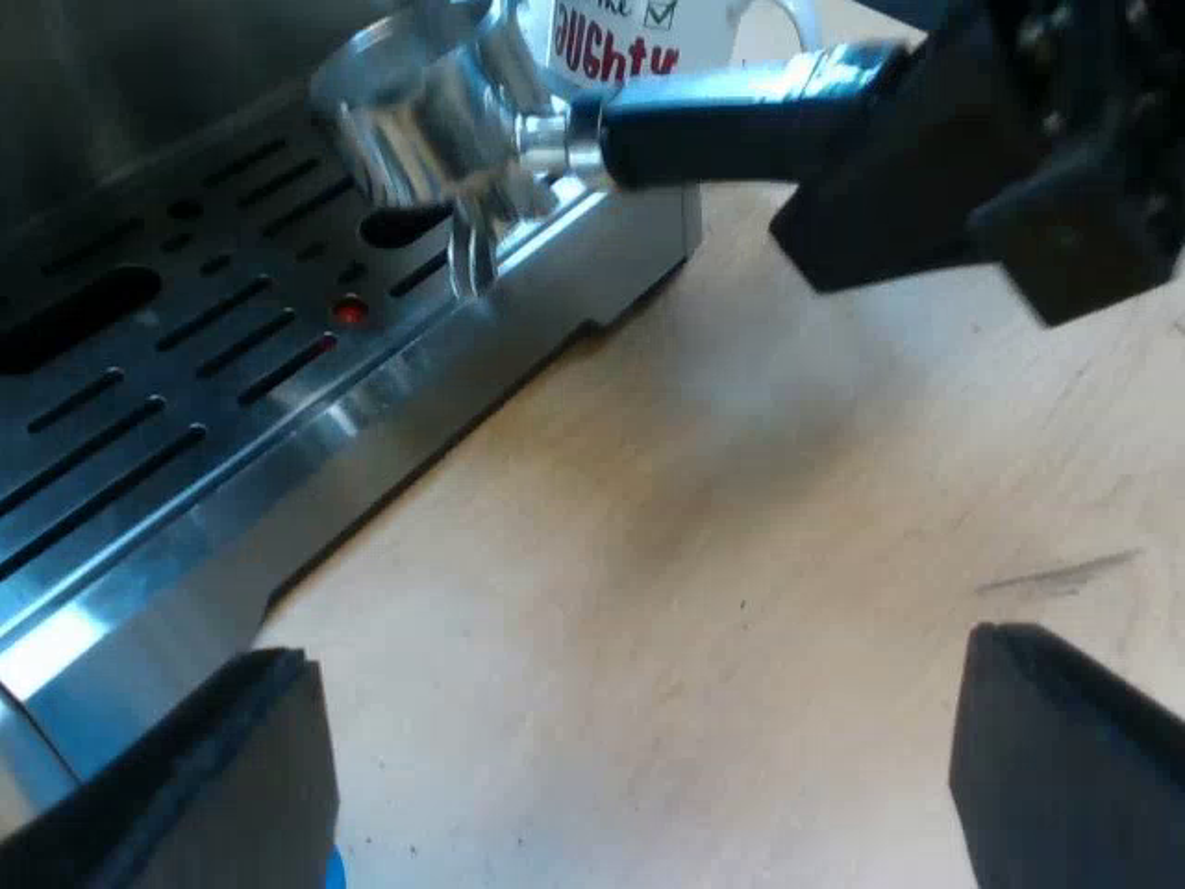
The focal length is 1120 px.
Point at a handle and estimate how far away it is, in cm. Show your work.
Position in the image: (763, 121)
Endpoints: (735, 69), (754, 179)
Apparent size = sqrt((754 - 735)^2 + (179 - 69)^2) = 112 px
Real size ≈ 2.5 cm
Depth = focal length * real size / apparent size = 1120 * 2.5 / 112 = 25.0 cm
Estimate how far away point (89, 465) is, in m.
0.29
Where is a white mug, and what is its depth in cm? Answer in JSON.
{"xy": [606, 41], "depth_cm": 46.3}
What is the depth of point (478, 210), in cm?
29.5
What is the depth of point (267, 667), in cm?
11.0
